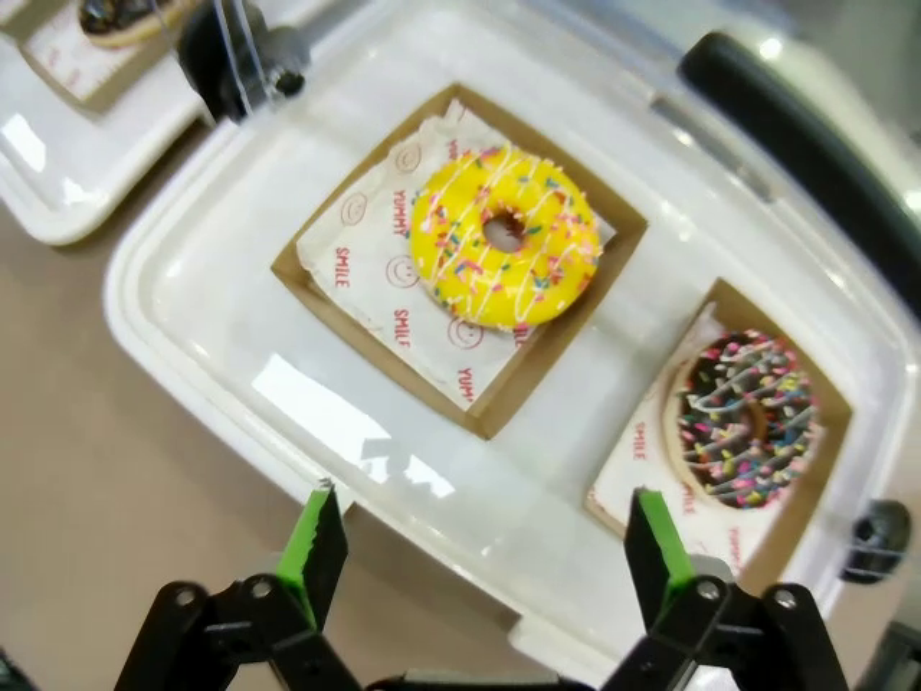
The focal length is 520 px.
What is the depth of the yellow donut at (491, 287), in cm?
25.3
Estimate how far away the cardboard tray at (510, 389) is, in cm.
27.0
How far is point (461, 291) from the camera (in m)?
0.238
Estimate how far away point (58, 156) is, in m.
0.245
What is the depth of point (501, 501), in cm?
25.6
